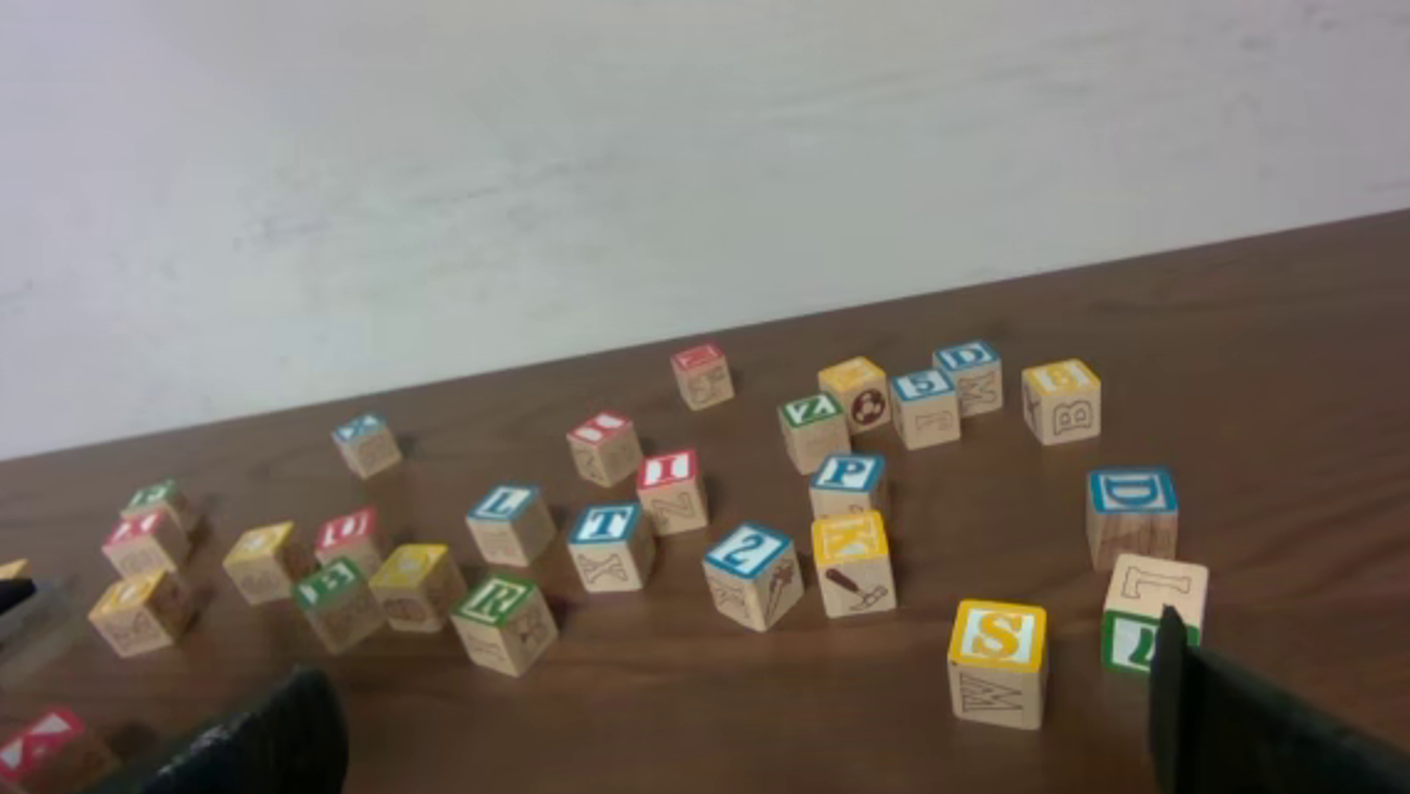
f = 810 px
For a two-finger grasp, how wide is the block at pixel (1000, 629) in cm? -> 3.1 centimeters.
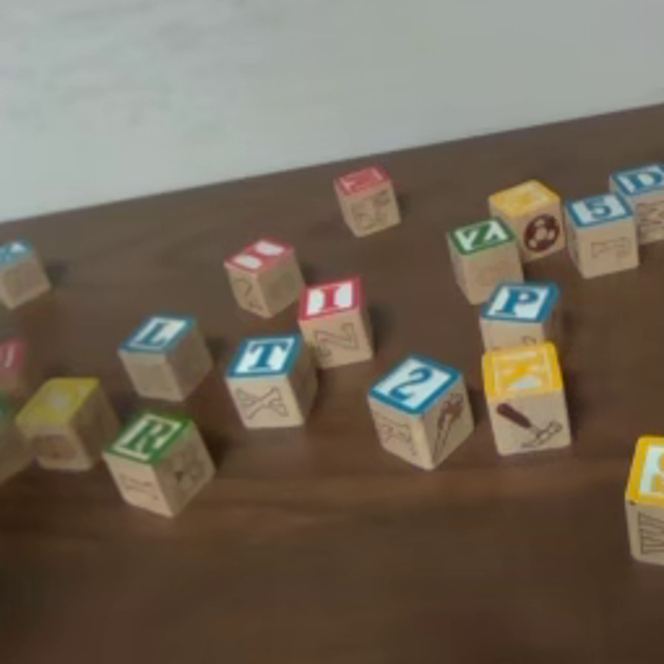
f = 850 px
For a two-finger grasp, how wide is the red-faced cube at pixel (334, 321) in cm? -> 3.2 centimeters.
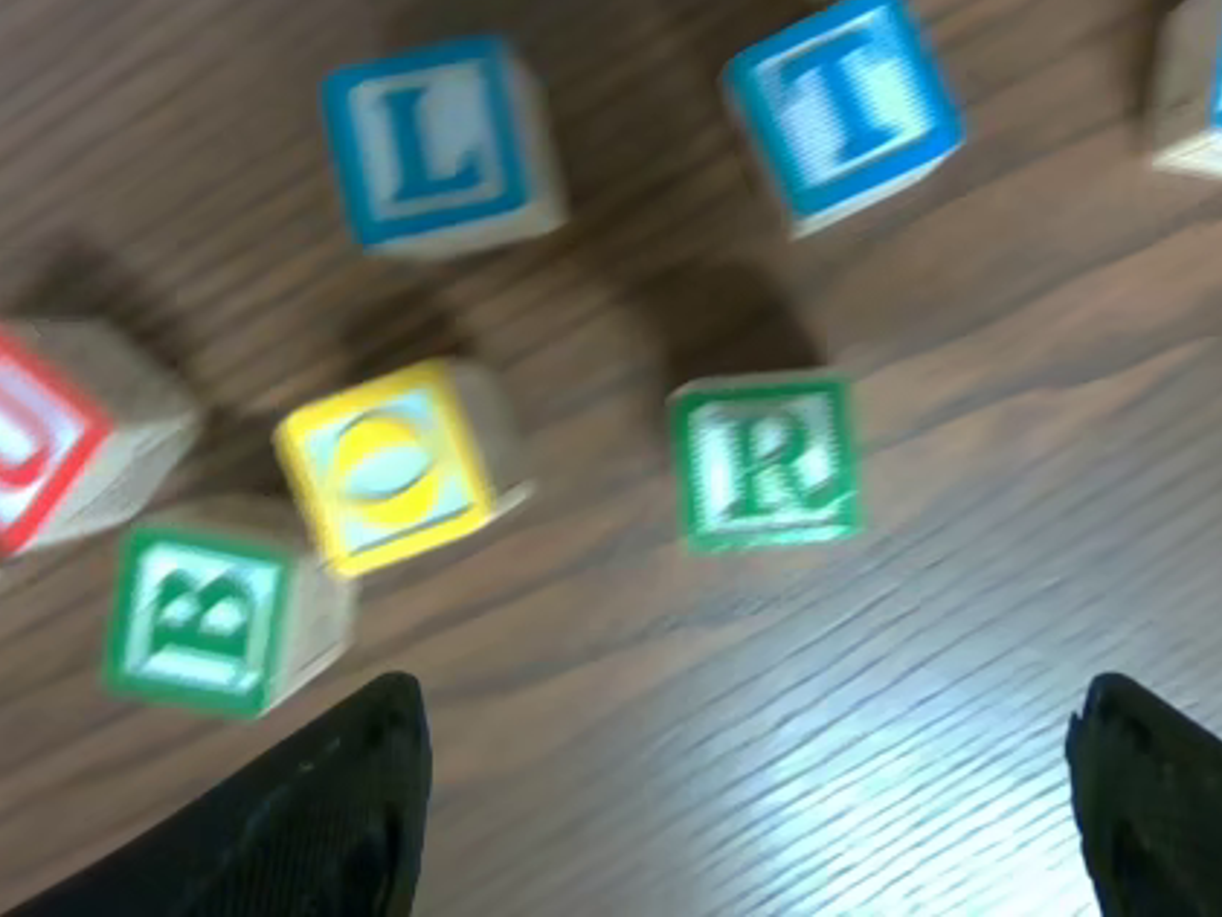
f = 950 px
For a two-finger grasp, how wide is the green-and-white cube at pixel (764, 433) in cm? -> 2.9 centimeters.
